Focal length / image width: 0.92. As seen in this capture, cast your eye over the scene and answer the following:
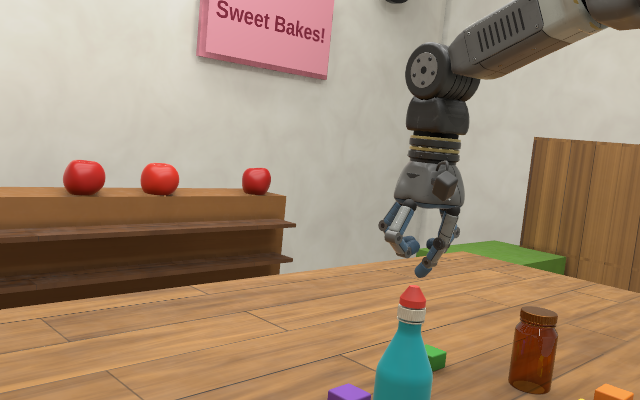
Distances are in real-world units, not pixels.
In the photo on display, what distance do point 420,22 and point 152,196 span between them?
11.049 ft

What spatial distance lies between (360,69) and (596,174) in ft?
6.700

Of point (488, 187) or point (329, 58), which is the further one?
point (488, 187)

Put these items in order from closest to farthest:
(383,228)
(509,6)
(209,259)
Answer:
(509,6), (383,228), (209,259)

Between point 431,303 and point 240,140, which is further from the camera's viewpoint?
point 240,140

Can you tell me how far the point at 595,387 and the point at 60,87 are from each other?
2937 millimetres

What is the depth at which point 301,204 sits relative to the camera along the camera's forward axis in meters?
4.453

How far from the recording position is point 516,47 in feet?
1.908

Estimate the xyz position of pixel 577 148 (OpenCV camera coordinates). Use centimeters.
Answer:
(148.1, -29.6, 339.9)

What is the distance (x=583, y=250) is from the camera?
3.380m

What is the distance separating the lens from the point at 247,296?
1.369 metres

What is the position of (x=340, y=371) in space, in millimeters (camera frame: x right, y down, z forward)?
(34, 285, 984)

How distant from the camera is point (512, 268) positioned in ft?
6.591

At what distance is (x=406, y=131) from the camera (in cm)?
520.9

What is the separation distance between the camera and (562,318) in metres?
1.442

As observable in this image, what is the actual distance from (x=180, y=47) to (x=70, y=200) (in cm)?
154.3

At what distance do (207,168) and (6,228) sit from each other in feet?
5.649

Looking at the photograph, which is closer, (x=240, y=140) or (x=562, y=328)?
(x=562, y=328)

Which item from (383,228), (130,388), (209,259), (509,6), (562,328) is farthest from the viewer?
(209,259)

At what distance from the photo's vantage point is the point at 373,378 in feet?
3.175

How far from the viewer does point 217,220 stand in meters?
2.842

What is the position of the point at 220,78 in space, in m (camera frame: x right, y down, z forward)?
(-0.639, -0.780, 3.795)

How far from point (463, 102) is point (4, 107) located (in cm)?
286.9
